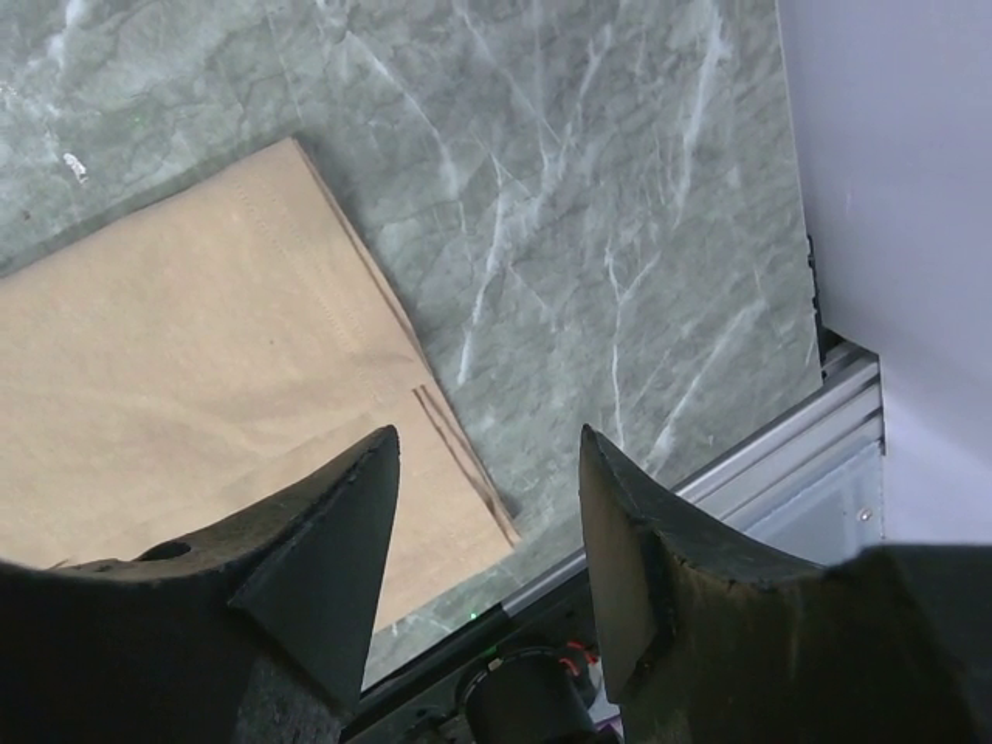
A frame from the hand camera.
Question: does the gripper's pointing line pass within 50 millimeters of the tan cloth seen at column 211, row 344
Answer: No

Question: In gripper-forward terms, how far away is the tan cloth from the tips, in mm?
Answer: About 66 millimeters

